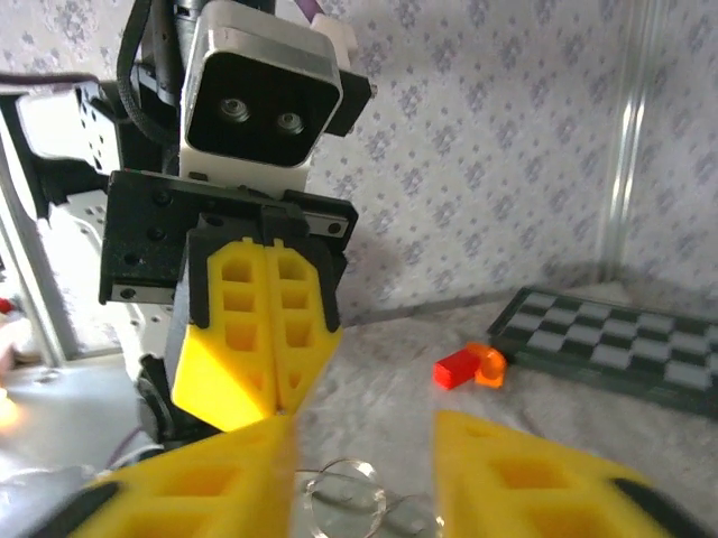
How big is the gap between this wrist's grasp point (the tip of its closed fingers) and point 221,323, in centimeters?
6.0

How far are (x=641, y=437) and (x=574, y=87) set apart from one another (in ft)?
1.896

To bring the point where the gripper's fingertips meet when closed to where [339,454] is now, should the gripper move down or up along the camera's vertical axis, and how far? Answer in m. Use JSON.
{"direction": "down", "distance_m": 0.170}

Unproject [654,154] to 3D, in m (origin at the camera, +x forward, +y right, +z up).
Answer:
(0.775, 0.526, 0.207)

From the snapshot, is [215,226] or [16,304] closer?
[215,226]

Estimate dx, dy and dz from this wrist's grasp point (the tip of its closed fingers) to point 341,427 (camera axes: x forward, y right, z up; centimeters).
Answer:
(43.0, -2.4, -15.4)

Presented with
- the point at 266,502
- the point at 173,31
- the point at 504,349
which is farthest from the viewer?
the point at 504,349

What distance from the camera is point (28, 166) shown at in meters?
0.414

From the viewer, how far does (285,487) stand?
85mm

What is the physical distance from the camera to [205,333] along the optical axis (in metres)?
0.127

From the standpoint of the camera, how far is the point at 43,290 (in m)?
0.663

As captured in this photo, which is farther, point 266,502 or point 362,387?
point 362,387

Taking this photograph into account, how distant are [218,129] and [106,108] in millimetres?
168

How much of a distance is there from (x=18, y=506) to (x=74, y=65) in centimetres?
54.1

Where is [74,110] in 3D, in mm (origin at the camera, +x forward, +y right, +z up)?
(318, -210, 117)

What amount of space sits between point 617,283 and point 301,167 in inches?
33.81

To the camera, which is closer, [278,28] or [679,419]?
[278,28]

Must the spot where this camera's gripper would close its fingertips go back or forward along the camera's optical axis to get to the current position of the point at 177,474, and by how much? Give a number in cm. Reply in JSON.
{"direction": "back", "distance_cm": 2.3}

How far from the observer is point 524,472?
7.2 cm

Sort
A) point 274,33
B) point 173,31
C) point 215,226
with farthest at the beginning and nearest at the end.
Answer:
point 173,31 → point 215,226 → point 274,33

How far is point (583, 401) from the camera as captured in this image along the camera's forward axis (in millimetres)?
536

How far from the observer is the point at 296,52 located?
0.424ft

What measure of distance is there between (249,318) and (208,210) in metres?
0.050

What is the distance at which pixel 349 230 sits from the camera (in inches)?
8.04

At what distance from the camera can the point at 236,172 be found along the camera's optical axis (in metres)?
0.166

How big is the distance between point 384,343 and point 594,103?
0.567 metres

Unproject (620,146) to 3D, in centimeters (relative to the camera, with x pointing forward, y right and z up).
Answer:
(80.3, 48.2, 22.8)
